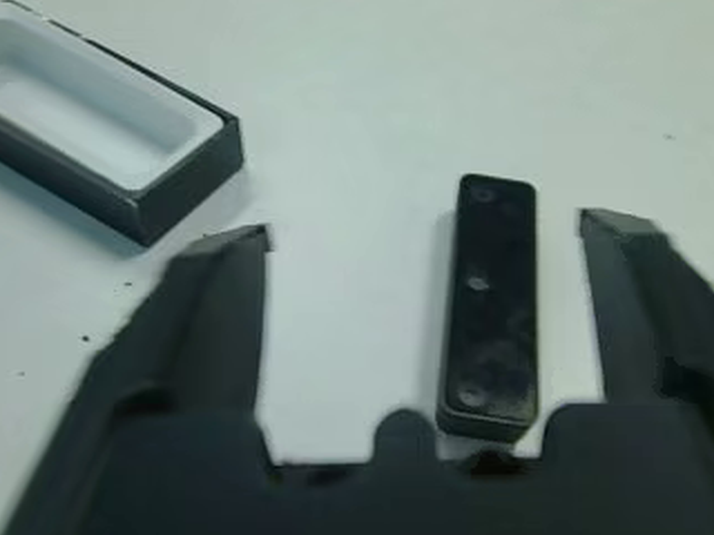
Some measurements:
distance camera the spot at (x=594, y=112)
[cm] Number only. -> 26.9
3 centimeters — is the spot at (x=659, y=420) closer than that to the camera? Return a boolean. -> false
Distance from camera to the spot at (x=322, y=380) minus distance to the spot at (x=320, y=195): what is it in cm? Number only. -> -4.2
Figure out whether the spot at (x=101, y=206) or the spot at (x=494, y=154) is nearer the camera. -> spot at (x=101, y=206)
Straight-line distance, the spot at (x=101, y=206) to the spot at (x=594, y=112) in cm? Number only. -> 19.2
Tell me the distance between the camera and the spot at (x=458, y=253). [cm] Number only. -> 20.0
